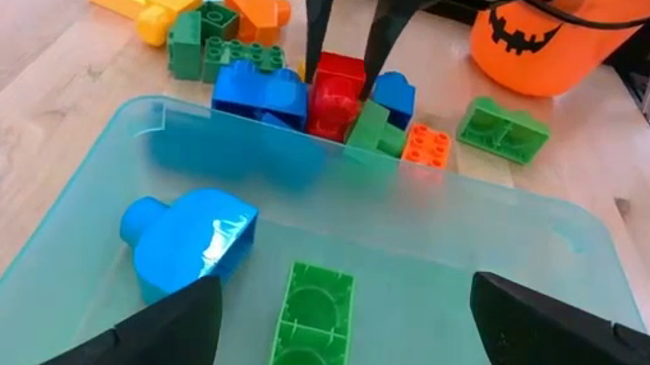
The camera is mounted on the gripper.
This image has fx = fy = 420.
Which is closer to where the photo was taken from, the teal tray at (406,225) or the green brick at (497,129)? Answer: the teal tray
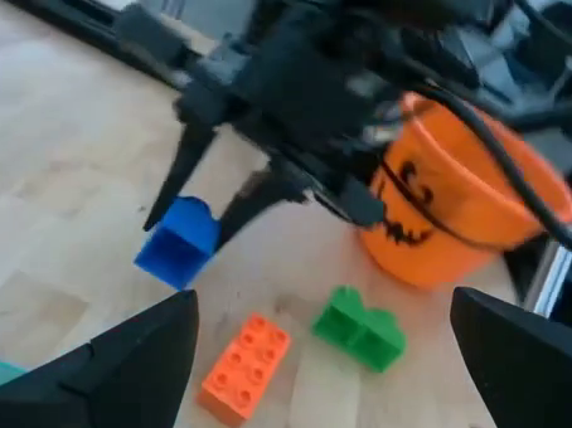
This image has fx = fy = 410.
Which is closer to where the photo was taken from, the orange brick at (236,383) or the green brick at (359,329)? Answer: the orange brick
